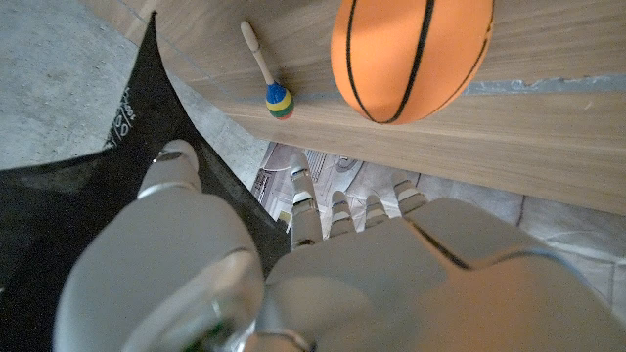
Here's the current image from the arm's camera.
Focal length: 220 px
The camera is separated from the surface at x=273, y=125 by 72.6 centimeters.
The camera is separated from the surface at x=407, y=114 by 18.3 centimeters.
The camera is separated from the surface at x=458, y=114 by 30.4 centimeters.
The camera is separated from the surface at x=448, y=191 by 47.4 centimeters.
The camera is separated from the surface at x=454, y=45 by 14.4 centimeters.
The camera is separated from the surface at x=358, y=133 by 49.2 centimeters.
